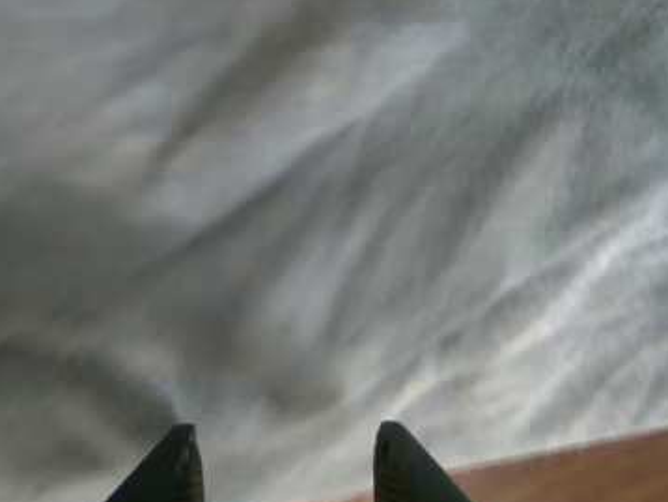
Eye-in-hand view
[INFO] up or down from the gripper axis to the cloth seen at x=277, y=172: up
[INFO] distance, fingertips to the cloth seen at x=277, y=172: 4.5 centimetres
